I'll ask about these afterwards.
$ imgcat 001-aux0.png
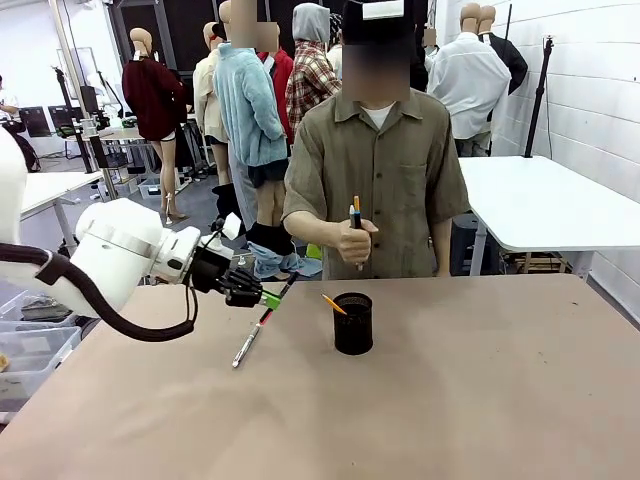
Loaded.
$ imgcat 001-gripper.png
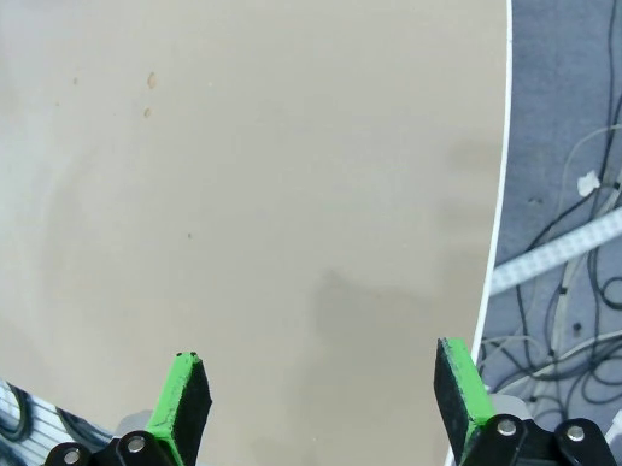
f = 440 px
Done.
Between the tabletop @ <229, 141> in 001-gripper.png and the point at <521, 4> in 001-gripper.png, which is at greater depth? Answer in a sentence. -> I'd go with the point at <521, 4> in 001-gripper.png.
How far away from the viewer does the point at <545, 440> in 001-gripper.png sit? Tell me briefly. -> Roughly 9 cm from the viewpoint.
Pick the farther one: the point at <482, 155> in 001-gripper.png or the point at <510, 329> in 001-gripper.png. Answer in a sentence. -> The point at <510, 329> in 001-gripper.png is further away.
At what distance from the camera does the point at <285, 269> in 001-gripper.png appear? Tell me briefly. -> 27 cm.
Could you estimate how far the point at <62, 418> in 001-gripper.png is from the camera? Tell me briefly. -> Roughly 52 cm.
